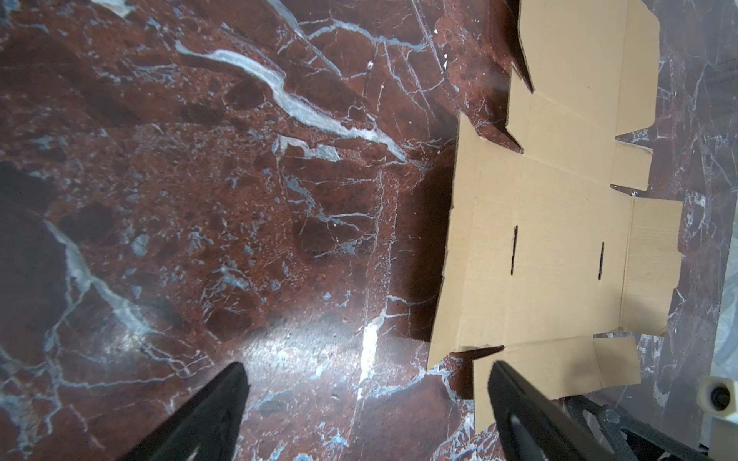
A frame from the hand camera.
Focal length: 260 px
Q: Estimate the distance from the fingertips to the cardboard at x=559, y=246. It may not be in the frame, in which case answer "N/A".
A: Around 23.4 cm
